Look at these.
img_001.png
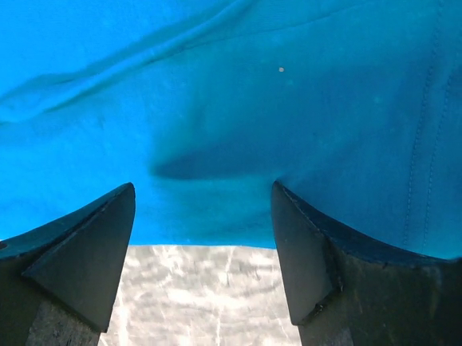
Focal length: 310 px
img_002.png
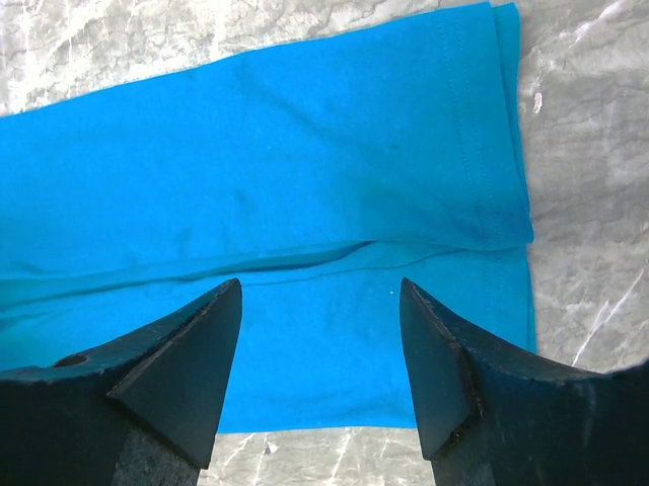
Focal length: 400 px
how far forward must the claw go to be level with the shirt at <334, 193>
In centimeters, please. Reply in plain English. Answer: The approach depth from the fingertips to the shirt at <334, 193> is about 7.1 cm.
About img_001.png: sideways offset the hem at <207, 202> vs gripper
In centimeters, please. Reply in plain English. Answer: The TCP must translate sideways to align with the hem at <207, 202>, by 0.2 cm to the right.
